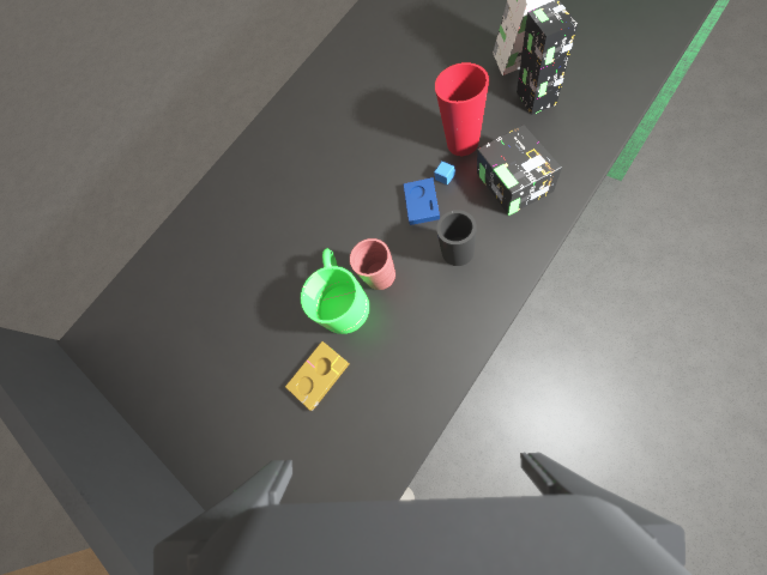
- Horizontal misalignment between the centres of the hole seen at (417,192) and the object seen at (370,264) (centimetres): 13.9 centimeters
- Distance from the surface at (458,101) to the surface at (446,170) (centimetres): 10.0 centimeters
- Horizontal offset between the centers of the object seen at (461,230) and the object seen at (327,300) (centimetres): 18.0 centimeters
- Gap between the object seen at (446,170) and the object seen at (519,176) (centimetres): 3.3 centimeters
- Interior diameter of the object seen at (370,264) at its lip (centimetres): 4.8 centimeters
